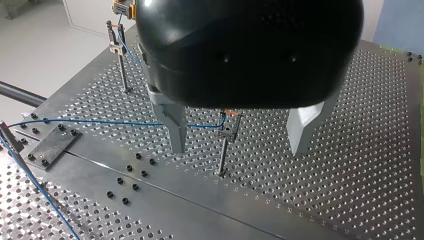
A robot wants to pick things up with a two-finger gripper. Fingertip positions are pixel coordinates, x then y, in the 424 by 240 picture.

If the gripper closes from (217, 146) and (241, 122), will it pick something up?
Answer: Yes

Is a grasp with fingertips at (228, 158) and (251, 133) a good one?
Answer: No

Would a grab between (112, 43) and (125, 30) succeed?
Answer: Yes

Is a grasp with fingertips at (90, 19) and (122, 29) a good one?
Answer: No

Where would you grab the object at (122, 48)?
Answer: [[105, 34], [128, 40]]

